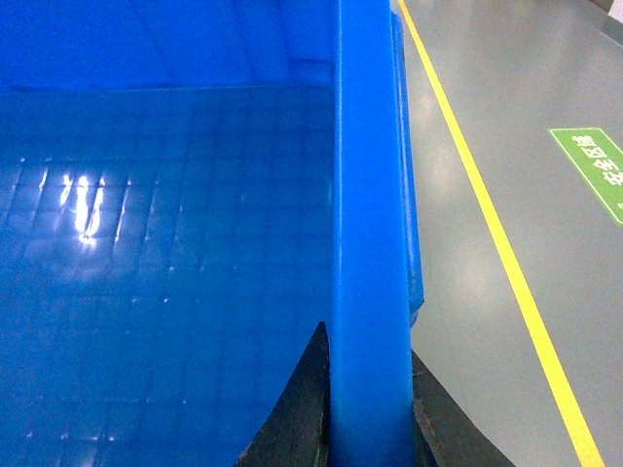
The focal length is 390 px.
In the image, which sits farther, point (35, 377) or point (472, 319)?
point (472, 319)

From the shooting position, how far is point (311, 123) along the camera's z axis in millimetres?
289

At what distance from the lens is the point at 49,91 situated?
0.320 meters

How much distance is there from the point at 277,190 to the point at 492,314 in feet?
4.044

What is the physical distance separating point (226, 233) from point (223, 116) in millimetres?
95

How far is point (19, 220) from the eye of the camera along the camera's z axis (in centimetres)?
28.2

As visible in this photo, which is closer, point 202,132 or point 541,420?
point 202,132

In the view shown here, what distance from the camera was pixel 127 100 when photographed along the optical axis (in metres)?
0.305

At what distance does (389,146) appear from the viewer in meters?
0.091

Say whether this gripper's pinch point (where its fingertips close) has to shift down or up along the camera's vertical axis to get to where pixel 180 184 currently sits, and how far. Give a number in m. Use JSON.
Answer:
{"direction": "up", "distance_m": 0.064}

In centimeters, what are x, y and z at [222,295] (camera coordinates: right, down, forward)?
(-6.1, 3.4, 24.6)

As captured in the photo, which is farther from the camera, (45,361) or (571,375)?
(571,375)

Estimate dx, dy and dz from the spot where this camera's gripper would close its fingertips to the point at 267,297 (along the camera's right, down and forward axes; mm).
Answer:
(-41, 13, 144)

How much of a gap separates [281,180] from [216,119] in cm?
7.3

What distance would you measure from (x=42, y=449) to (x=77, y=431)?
0.020m

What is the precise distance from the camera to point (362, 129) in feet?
0.304

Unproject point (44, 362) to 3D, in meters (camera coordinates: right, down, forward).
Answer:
(-0.172, 0.076, 0.242)

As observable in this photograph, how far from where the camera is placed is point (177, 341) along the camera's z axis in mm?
236

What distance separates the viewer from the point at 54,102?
1.034 feet

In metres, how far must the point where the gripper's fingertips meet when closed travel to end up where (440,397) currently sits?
0.032

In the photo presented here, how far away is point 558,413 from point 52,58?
137.2cm

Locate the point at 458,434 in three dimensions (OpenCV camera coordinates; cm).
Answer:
(2.4, 3.3, 6.6)

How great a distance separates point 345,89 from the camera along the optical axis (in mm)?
97

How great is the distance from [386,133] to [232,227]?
188mm

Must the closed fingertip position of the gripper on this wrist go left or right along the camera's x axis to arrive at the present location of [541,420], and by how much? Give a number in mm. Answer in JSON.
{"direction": "right", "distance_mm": 628}
